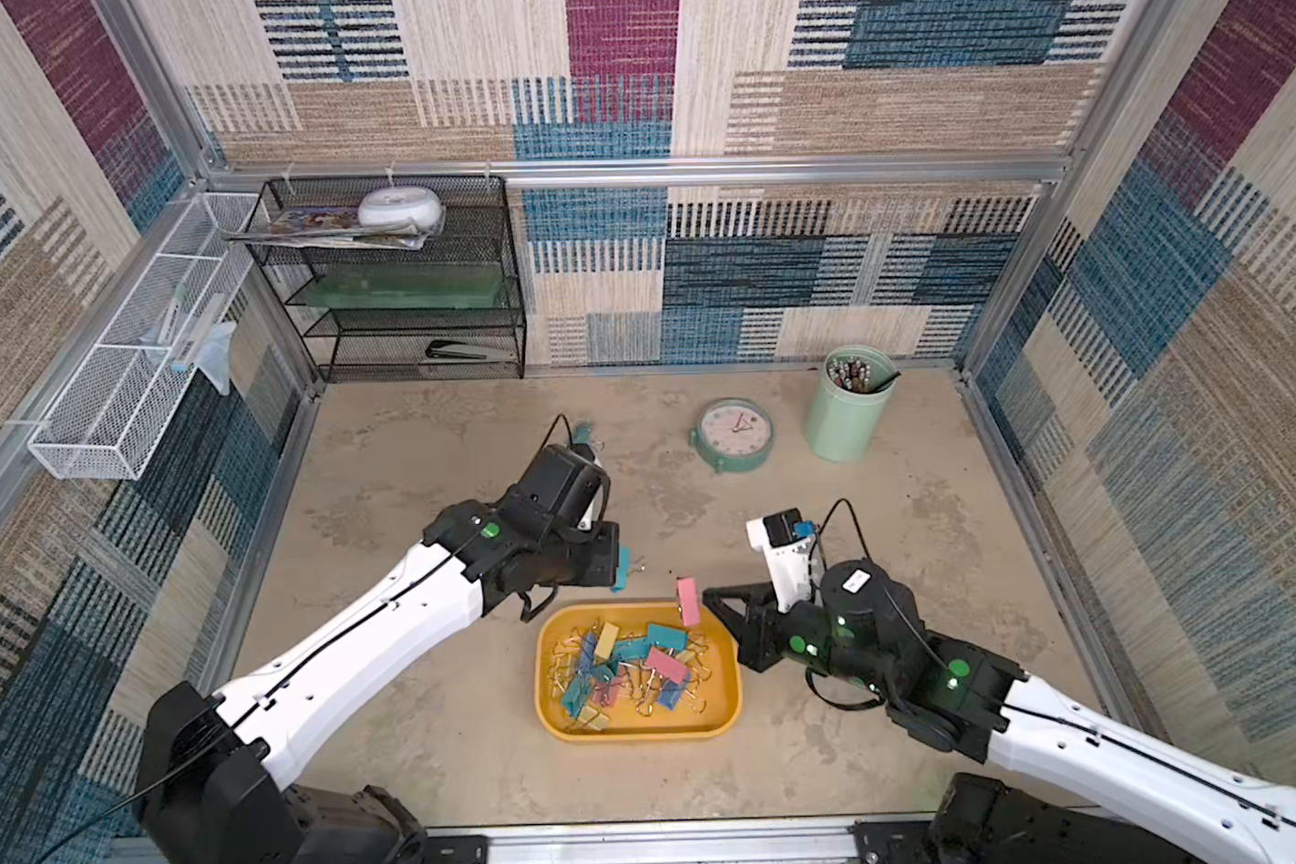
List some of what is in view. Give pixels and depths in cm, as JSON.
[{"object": "pens in holder", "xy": [854, 375], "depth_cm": 97.7}, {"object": "magazines on shelf", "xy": [299, 227], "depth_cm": 92.8}, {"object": "white wire mesh basket", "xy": [107, 423], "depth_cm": 71.2}, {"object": "mint green alarm clock", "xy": [729, 435], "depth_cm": 110.0}, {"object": "black wire mesh shelf", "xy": [416, 275], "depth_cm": 107.4}, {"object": "mint green pen holder", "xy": [843, 425], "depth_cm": 105.3}]
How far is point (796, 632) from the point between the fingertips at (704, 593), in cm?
12.4
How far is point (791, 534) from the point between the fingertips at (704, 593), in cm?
13.8
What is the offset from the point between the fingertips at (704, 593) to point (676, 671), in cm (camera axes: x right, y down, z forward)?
-1.9, 12.4, 12.1
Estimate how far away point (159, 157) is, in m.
0.878
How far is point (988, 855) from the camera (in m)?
0.634
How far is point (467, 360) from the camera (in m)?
1.120
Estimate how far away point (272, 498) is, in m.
1.125
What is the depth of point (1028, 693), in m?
0.532
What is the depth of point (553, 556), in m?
0.626
